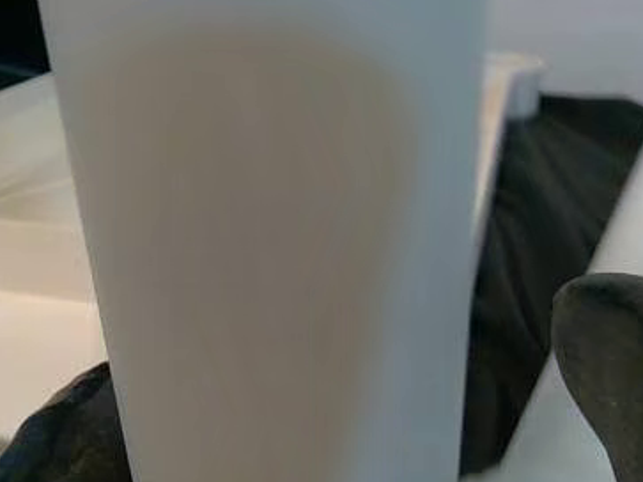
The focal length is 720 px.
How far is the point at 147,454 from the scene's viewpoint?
6.4 cm

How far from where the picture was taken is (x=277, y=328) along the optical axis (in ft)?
0.191

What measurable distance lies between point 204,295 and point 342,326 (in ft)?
0.038

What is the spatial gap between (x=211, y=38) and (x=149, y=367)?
0.028 m

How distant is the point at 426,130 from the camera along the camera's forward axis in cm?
5.8

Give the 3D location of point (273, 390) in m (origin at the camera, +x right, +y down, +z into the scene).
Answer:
(-0.004, 0.013, 0.060)

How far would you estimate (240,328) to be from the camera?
5.8 centimetres

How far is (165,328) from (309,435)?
16 mm

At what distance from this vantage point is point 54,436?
0.214ft

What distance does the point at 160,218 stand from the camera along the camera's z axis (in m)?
0.056

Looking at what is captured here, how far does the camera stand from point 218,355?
59 millimetres

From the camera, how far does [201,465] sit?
0.063m

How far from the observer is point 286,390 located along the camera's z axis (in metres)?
0.060

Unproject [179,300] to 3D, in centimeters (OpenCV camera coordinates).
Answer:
(-1.2, 0.5, 5.8)

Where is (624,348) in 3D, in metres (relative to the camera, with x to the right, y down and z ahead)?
(0.035, 0.012, 0.082)
